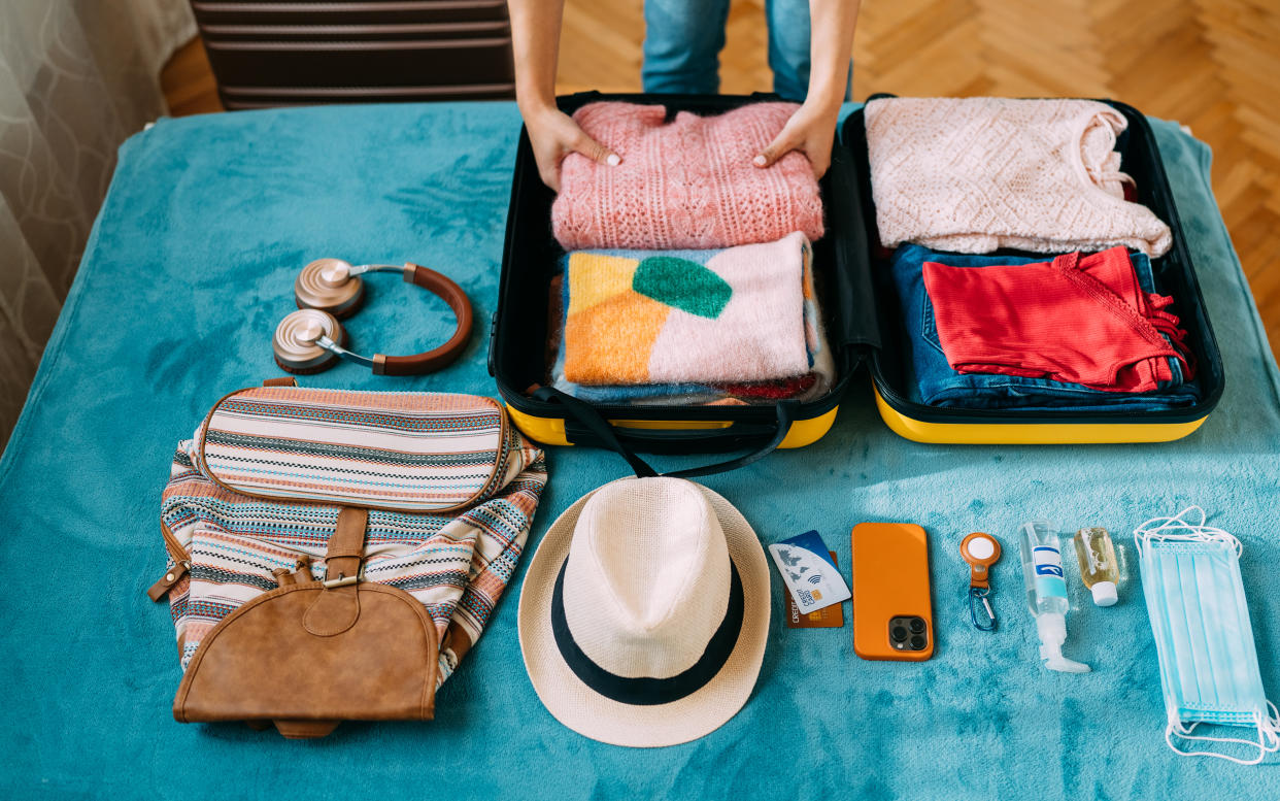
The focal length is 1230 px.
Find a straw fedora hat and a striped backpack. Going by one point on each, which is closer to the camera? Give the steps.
Straw fedora hat: at (645, 611), depth ≈ 106.2 cm
Striped backpack: at (337, 552), depth ≈ 118.1 cm
Comparison: 106.2 < 118.1
Answer: straw fedora hat
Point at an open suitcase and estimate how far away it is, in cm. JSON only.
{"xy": [847, 328], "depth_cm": 124.4}
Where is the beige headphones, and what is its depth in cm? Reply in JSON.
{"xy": [340, 302], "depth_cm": 137.9}
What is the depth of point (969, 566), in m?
1.199
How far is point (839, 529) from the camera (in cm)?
122.6
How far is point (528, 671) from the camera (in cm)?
113.7
